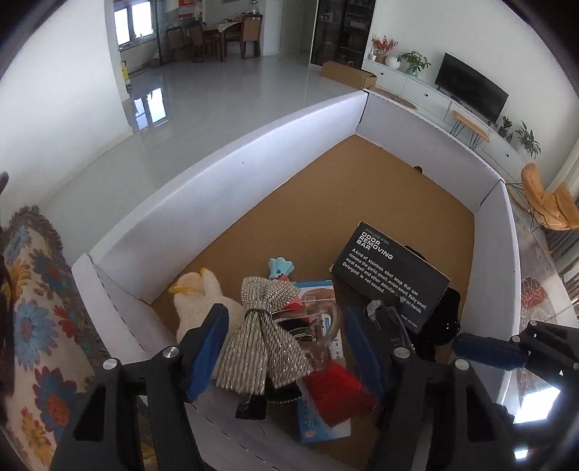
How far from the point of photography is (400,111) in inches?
11.55

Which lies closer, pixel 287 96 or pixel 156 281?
pixel 156 281

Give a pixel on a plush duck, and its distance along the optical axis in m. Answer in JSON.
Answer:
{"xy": [195, 296], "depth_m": 0.171}

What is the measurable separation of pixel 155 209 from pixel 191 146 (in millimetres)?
1330

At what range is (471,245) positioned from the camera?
0.267 metres

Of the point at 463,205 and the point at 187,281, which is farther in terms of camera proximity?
the point at 463,205

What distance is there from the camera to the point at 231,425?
0.088 meters

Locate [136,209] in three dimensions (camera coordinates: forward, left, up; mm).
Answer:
(134, 107, 30)

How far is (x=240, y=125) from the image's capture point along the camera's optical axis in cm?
137.0

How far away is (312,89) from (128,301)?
2.514 metres

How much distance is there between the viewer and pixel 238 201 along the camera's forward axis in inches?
8.88

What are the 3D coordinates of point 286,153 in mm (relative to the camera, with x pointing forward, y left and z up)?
(241, -4, 113)

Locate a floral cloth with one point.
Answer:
(32, 319)

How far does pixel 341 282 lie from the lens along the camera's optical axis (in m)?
0.219

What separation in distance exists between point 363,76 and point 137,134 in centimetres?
241.5

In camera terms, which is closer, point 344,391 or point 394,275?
point 344,391

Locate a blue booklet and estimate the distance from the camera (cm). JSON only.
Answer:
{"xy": [321, 416], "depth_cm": 12.9}

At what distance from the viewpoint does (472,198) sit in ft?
0.968

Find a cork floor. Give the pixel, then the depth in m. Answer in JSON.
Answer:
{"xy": [347, 202], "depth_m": 0.279}

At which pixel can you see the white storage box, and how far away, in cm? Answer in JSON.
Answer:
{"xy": [216, 174], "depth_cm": 17.2}

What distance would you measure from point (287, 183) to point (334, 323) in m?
0.192

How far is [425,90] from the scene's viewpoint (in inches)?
67.30

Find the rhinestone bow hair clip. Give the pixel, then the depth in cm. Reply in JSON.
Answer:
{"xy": [261, 341], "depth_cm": 11.3}
